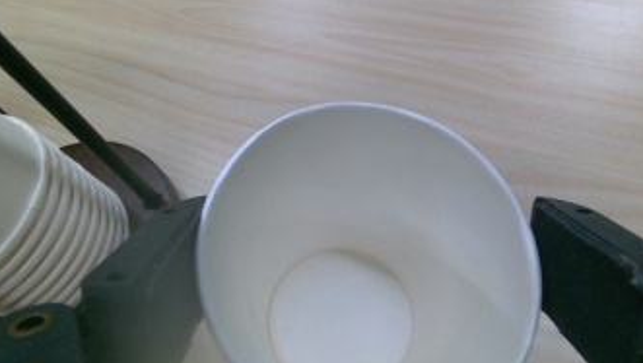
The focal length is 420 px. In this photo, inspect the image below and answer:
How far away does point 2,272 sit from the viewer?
0.129 metres

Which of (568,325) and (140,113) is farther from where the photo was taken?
(140,113)

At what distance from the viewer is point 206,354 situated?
16.3 centimetres

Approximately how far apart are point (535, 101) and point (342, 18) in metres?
0.114

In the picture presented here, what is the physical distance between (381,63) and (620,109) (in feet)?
0.371

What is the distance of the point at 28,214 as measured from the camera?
13.1cm

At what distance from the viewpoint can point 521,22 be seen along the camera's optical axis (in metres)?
0.221

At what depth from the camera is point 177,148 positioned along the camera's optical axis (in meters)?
0.216

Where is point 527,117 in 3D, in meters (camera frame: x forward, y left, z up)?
(0.193, -0.095, 0.029)

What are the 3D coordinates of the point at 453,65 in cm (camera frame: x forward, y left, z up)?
(21.4, -6.7, 5.9)

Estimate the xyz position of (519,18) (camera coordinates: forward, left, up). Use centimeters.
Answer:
(22.3, -10.5, 8.7)

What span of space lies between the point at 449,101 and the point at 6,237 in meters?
0.182

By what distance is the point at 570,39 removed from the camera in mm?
211

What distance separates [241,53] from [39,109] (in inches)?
4.77

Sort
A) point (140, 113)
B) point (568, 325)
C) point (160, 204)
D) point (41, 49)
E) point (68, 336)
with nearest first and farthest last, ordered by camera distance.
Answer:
point (68, 336) → point (568, 325) → point (160, 204) → point (140, 113) → point (41, 49)

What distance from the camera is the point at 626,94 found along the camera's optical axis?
19.0 centimetres

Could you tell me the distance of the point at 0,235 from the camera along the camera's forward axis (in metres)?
0.125

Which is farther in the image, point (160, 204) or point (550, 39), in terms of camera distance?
point (550, 39)

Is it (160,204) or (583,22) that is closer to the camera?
(160,204)

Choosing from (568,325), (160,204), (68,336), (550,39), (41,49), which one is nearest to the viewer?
(68,336)

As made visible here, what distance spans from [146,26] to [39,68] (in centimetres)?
7.0

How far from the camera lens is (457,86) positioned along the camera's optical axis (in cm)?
20.7

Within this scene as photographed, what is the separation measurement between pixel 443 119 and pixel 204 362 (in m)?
0.148
